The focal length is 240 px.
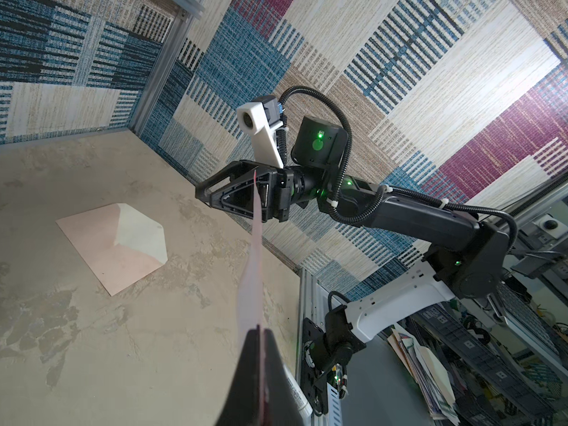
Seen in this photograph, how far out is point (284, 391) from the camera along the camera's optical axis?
0.069 m

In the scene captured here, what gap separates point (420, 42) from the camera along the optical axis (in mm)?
591

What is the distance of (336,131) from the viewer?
352 mm

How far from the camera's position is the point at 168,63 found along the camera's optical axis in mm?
646

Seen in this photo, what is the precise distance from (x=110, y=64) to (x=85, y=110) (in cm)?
12.3

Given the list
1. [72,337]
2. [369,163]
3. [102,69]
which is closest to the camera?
[72,337]

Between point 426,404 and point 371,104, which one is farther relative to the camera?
point 426,404

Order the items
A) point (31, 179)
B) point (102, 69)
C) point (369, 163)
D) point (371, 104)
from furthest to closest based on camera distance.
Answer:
point (369, 163)
point (371, 104)
point (102, 69)
point (31, 179)

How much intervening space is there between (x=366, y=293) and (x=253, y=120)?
31.14 inches

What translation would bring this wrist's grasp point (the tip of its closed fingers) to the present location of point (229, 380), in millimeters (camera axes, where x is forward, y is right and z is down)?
(326, -88, 226)

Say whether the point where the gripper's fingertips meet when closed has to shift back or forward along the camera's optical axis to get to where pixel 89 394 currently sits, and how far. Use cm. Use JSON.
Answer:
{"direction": "forward", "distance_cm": 18.5}

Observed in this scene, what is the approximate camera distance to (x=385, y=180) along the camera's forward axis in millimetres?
729

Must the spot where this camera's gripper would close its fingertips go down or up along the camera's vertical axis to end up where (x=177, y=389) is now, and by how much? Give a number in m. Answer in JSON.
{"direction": "down", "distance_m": 0.201}

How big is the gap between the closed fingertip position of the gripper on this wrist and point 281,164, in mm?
250

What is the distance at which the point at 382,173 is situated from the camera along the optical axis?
28.42 inches

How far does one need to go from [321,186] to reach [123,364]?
0.379 meters

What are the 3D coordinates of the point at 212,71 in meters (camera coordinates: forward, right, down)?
(0.665, -0.211, -0.385)

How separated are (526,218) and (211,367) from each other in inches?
33.78

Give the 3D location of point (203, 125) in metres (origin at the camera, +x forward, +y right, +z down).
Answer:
(0.727, -0.256, -0.261)

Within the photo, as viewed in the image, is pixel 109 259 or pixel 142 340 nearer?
pixel 142 340

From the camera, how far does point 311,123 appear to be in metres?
0.347

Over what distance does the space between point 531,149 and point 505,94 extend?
0.155m

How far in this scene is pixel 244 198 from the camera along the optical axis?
301 mm

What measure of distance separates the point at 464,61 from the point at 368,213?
1.628 feet

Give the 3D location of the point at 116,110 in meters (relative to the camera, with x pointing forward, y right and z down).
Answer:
(0.635, -0.483, -0.275)

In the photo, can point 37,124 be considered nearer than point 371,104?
Yes

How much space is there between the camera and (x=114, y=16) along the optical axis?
18.00 inches
